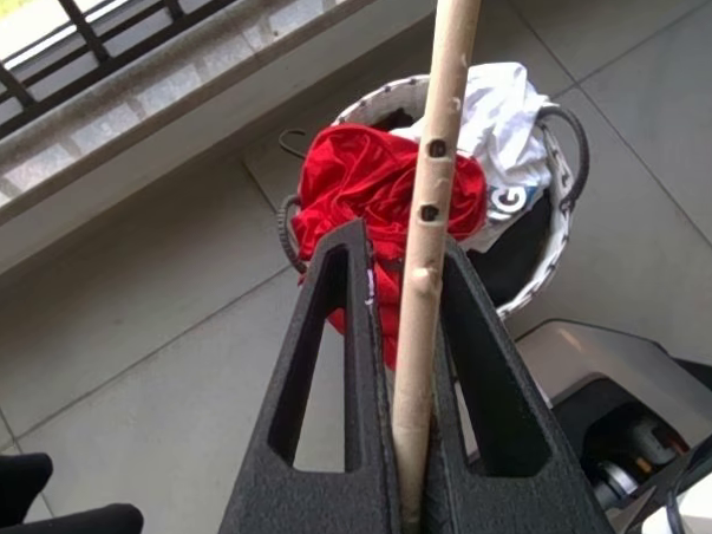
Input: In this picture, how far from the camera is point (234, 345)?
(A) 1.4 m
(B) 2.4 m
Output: (A)
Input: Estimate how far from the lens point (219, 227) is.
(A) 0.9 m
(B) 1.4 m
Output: (B)
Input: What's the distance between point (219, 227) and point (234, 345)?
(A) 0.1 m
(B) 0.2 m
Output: (B)
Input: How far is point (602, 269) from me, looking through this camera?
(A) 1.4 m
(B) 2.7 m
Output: (A)
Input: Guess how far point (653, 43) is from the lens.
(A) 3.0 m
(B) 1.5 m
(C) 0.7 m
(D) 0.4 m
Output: (B)
